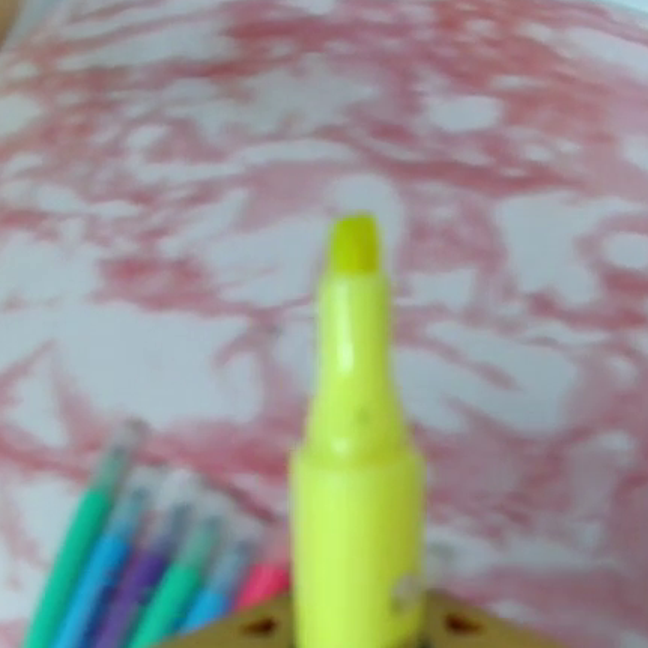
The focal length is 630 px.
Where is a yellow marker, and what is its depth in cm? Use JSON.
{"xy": [355, 484], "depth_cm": 6.2}
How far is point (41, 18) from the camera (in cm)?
54.7
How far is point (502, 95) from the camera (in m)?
0.364
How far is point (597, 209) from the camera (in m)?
0.309
